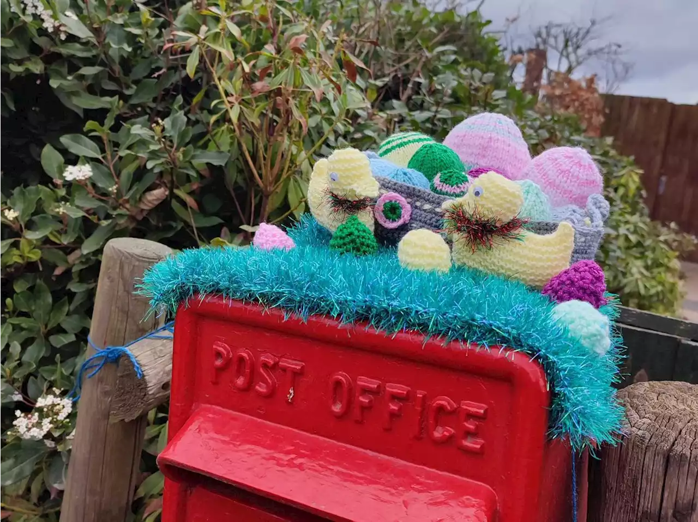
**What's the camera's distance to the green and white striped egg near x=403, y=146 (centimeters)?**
Approx. 78.8 cm

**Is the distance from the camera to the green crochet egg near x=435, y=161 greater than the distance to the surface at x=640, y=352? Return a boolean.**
False

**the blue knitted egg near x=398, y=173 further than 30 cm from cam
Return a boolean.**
True

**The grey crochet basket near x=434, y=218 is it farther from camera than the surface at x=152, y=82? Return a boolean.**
False

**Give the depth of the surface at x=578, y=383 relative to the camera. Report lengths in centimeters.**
Approx. 55.2 cm

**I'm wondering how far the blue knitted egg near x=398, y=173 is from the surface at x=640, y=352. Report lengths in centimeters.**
Approx. 49.3 cm

